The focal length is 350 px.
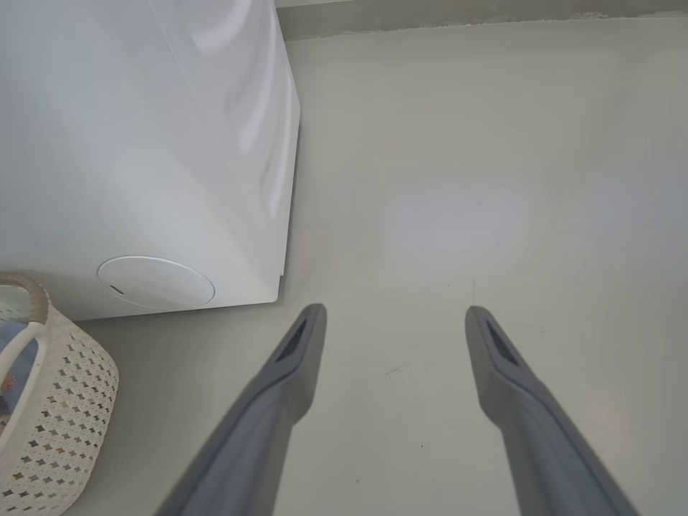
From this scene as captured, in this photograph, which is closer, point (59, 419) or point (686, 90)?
point (59, 419)

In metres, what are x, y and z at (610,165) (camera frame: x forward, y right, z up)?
(0.472, 0.386, 0.135)

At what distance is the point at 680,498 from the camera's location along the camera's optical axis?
25.2cm

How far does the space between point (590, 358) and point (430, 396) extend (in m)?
0.166

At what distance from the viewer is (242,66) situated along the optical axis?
1.149 feet

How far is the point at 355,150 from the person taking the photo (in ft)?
1.869

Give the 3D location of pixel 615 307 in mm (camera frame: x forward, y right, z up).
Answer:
(352, 294, -54)

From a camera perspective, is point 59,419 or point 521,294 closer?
point 59,419

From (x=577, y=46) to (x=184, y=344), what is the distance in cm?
89.9

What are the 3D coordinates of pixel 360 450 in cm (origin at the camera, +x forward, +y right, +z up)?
(32.0, 1.5, -17.4)

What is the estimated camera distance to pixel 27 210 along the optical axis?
27.9 cm

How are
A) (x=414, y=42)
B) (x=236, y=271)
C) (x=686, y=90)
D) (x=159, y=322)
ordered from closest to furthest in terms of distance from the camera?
1. (x=236, y=271)
2. (x=159, y=322)
3. (x=686, y=90)
4. (x=414, y=42)

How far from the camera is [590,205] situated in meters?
0.436

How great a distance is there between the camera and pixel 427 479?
297 millimetres

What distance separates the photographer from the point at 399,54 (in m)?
0.740

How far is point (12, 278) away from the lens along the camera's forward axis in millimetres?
332

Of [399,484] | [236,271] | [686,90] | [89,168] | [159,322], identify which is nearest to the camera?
[89,168]

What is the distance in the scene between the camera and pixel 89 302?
0.394m

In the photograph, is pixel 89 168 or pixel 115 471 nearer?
pixel 89 168

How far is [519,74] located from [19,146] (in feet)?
2.405

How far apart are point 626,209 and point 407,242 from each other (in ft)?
0.959

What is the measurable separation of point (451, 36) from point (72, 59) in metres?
0.789

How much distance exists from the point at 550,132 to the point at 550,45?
313mm
